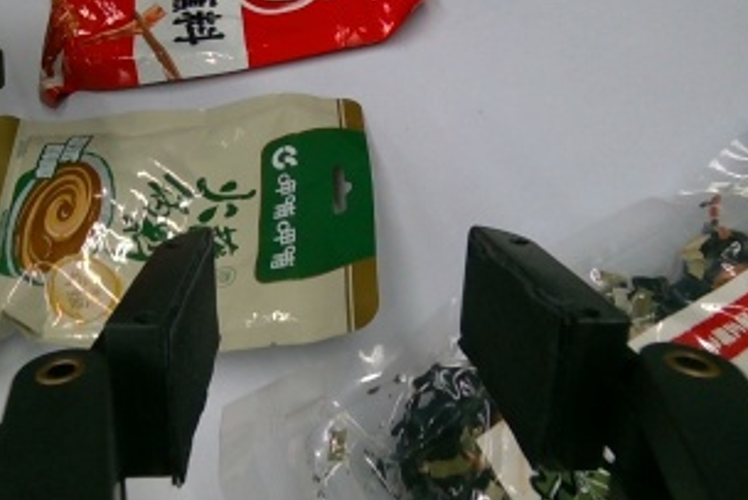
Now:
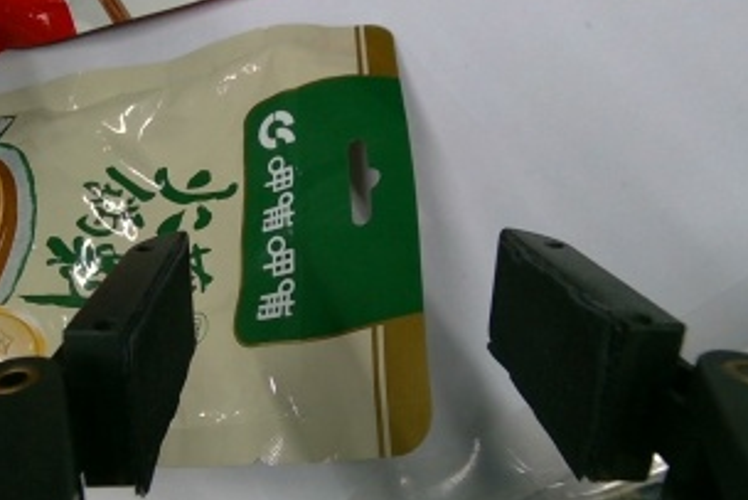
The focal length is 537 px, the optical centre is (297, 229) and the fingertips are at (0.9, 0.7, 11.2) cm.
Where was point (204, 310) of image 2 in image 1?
[233, 265]
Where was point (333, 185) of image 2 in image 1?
[321, 191]
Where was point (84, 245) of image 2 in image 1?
[149, 222]
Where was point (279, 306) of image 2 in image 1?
[285, 261]
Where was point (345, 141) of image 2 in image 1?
[330, 166]
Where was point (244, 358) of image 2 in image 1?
[262, 290]
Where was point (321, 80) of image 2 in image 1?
[314, 128]
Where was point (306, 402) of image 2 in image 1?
[302, 312]
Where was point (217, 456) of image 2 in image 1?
[246, 342]
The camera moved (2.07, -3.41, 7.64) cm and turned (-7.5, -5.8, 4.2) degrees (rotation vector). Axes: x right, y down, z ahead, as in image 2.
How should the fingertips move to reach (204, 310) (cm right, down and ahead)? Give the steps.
Same point in image 1: (233, 265)
Lens distortion: small
Without the rotation = (233, 265) rotated by (7.5, 5.8, -4.2) degrees = (288, 197)
Shift in y = 197 - 310 = -113 px
Pixels from centre = 197 - 229 = -32 px
Depth = (focal length * move down - pixels from centre * move ahead) / shift = (537 * (-3.41) - (-32) * 7.64) / (-113) = (-1831.17 - (-244.48)) / (-113) = -1586.69 / (-113) = 14.0 cm
Right of the camera = (x - centre x) * depth / focal length = (204 - 297) * 14.0 / 537 = -2.4 cm
Down from the camera = (y - centre y) * depth / focal length = (310 - 229) * 14.0 / 537 = 2.1 cm
Offset = (right, down, depth) - fingertips = (-2.4, 2.1, 14.0) - (0.9, 0.7, 11.2) = (-3.3, 1.4, 2.8) cm
Between the fingers? no
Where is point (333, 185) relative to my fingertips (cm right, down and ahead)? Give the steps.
Same point in image 1: (321, 191)
Lens distortion: small
Without the rotation = (321, 191) rotated by (7.5, 5.8, -4.2) degrees = (371, 115)
Shift in y = 115 - 185 = -70 px
Pixels from centre = 115 - 229 = -114 px
Depth = (focal length * move down - pixels from centre * move ahead) / shift = (537 * (-3.41) - (-114) * 7.64) / (-70) = (-1831.17 - (-870.96)) / (-70) = -960.21 / (-70) = 13.7 cm
Right of the camera = (x - centre x) * depth / focal length = (333 - 297) * 13.7 / 537 = 0.9 cm
Down from the camera = (y - centre y) * depth / focal length = (185 - 229) * 13.7 / 537 = -1.1 cm
Offset = (right, down, depth) - fingertips = (0.9, -1.1, 13.7) - (0.9, 0.7, 11.2) = (0.0, -1.8, 2.5) cm
Between the fingers? no
